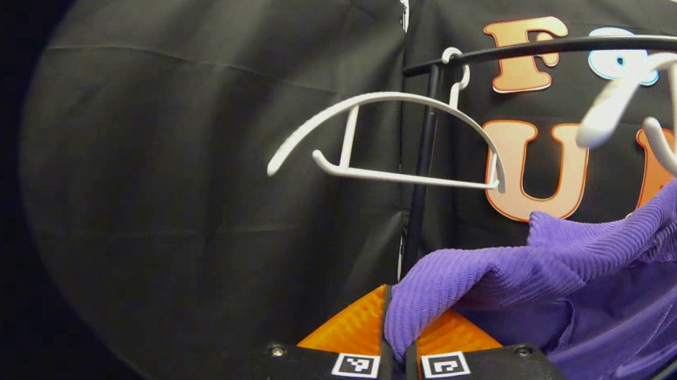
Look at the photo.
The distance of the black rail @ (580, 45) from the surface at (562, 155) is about 47.4 cm.
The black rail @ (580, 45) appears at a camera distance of 11.8 cm.
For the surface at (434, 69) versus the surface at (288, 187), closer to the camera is the surface at (434, 69).
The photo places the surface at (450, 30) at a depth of 65.0 cm.
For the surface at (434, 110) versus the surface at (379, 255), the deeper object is the surface at (379, 255).
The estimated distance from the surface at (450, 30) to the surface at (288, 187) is 76.4 cm.
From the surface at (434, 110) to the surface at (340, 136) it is 37.4 cm.
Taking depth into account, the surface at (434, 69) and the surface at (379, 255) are 60.2 cm apart.
